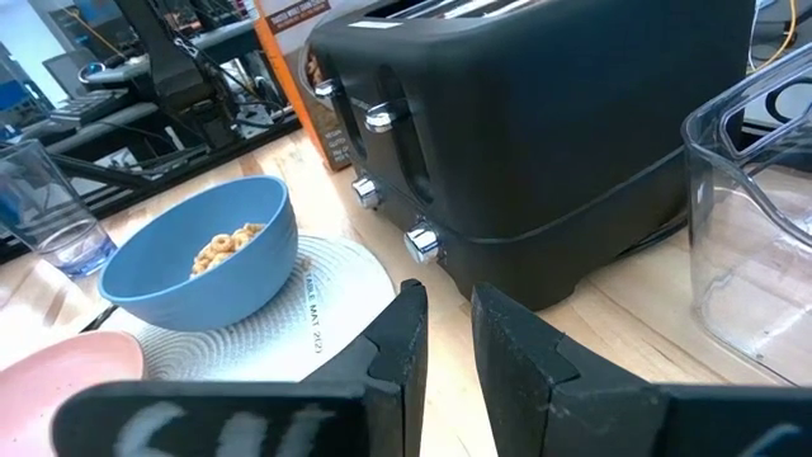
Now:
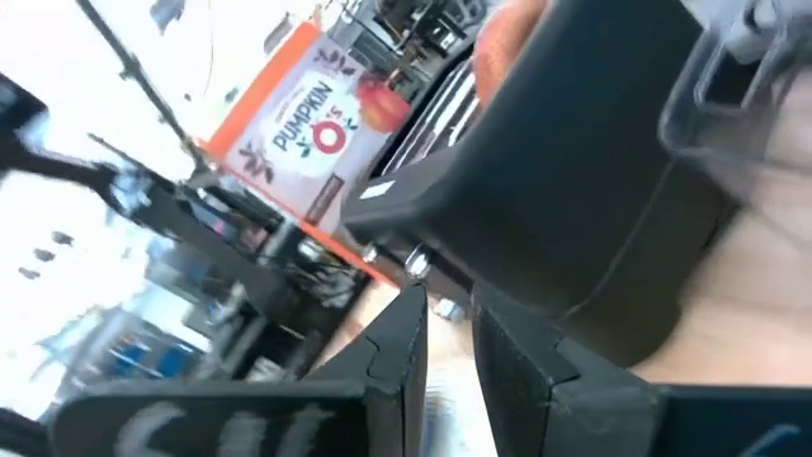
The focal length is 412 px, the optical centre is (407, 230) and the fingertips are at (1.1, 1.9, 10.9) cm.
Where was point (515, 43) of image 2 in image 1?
out of view
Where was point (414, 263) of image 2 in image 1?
[376, 115]
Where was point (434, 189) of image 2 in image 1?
[452, 45]
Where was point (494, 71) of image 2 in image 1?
out of view
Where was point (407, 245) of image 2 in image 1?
[376, 97]
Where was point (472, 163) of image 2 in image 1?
[506, 41]
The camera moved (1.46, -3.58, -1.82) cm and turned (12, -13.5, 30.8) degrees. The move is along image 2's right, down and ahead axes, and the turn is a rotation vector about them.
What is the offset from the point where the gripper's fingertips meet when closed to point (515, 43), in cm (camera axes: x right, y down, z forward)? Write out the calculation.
In image 1: out of view, so can't triangulate
Estimated depth ≈ 24.8 cm
Right of the camera ≈ 6.6 cm
Down from the camera ≈ -11.4 cm
From the fingertips = (right, down, depth) - fingertips = (6.6, -11.4, 24.8) - (1.1, 1.9, 10.9) = (5.5, -13.3, 13.9) cm
Between the fingers? no
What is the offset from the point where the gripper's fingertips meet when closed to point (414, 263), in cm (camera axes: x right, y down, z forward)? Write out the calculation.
In image 1: (376, 115)
Lens distortion: small
Corrected for the turn = (376, 115) rotated by (-12, 13.5, -30.8) degrees = (438, 206)
Parallax in y = 206 - 263 = -57 px
Pixels from centre = 206 - 230 = -24 px
Depth = (focal length × move down - pixels from centre × move ahead) / parallax = (412 × (-3.58) - (-24) × (-1.82)) / (-57) = (-1474.96 - 43.68) / (-57) = -1518.64 / (-57) = 26.6 cm
Right of the camera = (x - centre x) × depth / focal length = (414 - 407) × 26.6 / 412 = 0.5 cm
Down from the camera = (y - centre y) × depth / focal length = (263 - 230) × 26.6 / 412 = 2.1 cm
From the fingertips = (right, down, depth) - fingertips = (0.5, 2.1, 26.6) - (1.1, 1.9, 10.9) = (-0.6, 0.2, 15.7) cm
Between the fingers? no
